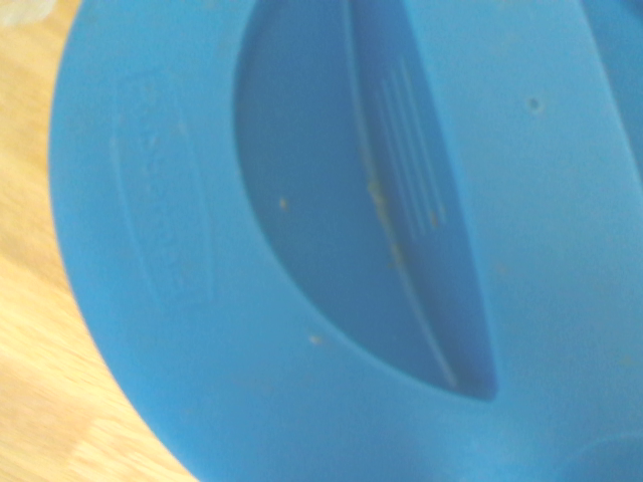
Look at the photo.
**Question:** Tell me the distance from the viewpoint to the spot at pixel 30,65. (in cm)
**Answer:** 36

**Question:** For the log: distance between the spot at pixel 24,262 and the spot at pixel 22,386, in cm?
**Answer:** 8

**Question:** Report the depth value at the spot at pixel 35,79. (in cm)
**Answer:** 37

